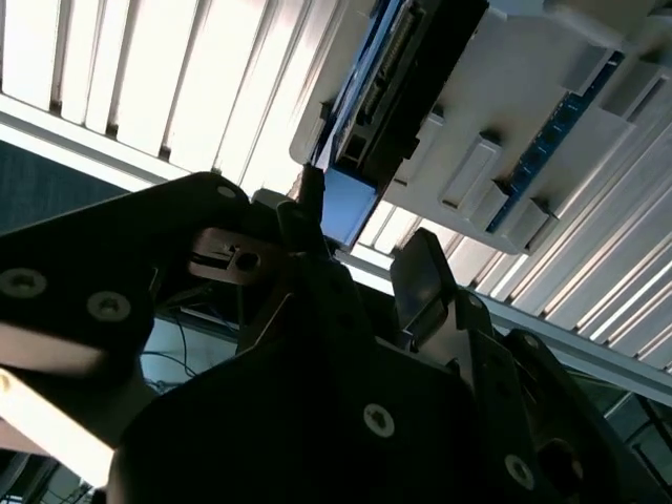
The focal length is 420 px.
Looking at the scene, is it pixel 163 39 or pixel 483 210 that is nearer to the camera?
pixel 163 39

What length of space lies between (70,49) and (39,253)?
0.896ft

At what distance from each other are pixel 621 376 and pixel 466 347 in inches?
17.04

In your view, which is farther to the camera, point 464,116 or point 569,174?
point 569,174

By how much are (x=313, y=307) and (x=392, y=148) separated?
0.09 meters

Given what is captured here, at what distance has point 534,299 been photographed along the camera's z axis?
0.38m

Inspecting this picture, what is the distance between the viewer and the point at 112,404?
2.48 inches

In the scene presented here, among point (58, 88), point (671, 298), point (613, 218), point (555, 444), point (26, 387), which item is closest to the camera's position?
point (26, 387)

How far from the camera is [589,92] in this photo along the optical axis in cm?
25.7

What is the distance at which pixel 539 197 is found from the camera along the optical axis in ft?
1.04

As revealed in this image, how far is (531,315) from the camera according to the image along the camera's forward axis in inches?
15.17

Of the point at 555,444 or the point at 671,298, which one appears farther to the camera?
the point at 671,298

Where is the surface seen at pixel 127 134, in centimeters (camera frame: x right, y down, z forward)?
(-15.1, -8.4, 30.2)

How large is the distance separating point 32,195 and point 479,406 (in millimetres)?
1452

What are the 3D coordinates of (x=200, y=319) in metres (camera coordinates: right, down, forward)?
(-0.411, 0.213, 1.265)

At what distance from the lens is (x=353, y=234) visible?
163 millimetres

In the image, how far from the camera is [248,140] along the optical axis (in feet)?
0.99

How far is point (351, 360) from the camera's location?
0.07 metres

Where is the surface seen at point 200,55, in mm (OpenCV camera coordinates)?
(-89, -129, 273)

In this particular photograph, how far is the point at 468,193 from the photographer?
1.001 feet

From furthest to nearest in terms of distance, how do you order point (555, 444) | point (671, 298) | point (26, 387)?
point (671, 298)
point (555, 444)
point (26, 387)

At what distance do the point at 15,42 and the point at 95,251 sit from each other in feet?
0.95

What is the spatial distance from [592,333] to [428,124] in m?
0.27
